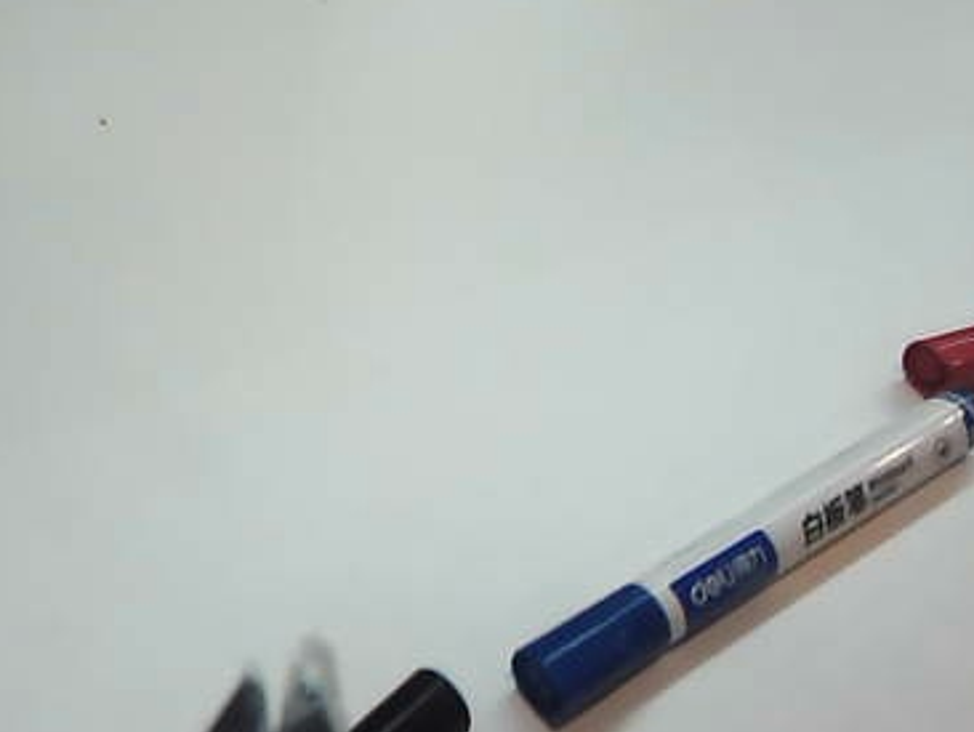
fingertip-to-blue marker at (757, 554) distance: 7.5 in.
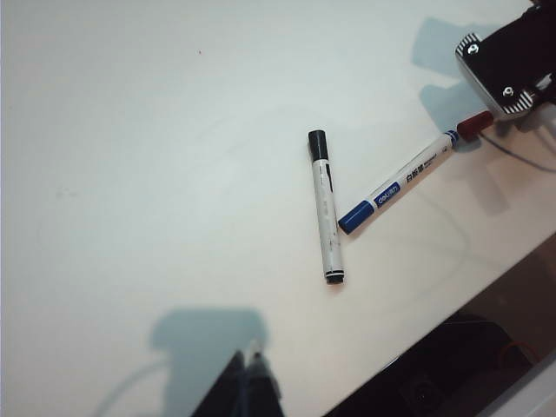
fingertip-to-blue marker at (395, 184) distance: 11.4 in.
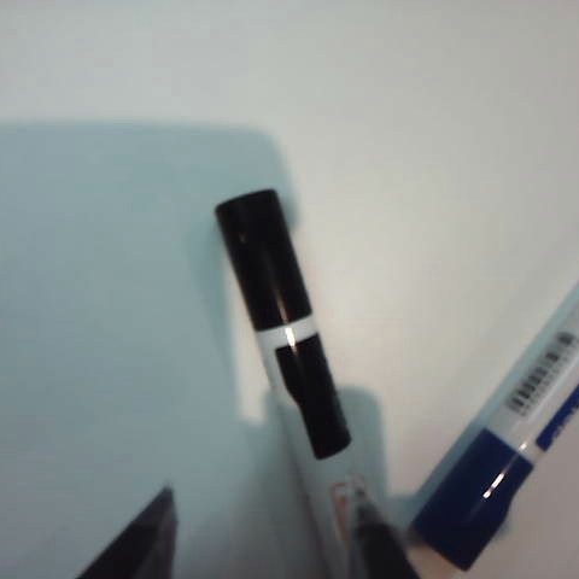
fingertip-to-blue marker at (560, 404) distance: 3.1 in.
